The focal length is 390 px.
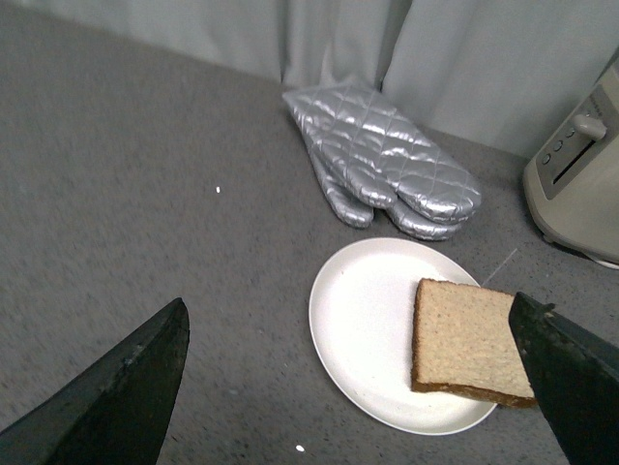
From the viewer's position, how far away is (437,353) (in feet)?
1.117

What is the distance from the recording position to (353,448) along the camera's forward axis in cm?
29.0

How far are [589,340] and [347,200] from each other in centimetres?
37.0

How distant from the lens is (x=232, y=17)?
0.553 metres

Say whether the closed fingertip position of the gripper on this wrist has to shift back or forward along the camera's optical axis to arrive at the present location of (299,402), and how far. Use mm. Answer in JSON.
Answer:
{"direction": "forward", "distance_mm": 203}

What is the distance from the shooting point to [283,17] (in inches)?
21.47

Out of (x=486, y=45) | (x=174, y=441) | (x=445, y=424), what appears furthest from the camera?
(x=486, y=45)

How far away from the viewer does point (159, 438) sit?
0.273 ft

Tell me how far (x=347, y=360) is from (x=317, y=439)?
0.070m

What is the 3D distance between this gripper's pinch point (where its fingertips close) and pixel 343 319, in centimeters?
26.8

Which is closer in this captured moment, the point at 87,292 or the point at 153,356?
the point at 153,356

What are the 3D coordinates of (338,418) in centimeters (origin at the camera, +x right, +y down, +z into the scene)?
(2.4, 14.1, 30.3)

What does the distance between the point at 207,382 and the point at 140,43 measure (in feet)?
1.842

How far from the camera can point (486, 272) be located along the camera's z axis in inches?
17.28

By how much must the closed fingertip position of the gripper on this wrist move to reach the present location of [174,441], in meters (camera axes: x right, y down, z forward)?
(-0.106, 0.125, 0.170)

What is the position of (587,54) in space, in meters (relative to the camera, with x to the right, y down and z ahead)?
(0.350, -0.230, 0.481)

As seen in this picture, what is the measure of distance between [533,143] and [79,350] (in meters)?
0.639

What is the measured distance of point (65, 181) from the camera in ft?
1.337

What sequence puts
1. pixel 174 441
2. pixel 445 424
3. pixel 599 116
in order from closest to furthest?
pixel 174 441 < pixel 445 424 < pixel 599 116

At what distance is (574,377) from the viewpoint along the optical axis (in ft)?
0.255

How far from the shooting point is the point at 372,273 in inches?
15.90

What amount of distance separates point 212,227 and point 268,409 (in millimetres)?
192

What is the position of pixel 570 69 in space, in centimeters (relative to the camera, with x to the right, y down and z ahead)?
(34.0, -22.0, 49.8)

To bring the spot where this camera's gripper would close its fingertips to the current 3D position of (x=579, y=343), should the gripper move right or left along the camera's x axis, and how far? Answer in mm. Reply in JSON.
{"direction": "right", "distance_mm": 45}

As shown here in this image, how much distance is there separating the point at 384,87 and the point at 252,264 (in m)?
0.356

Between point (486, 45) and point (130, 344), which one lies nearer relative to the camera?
point (130, 344)

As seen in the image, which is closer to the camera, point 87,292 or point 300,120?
point 87,292
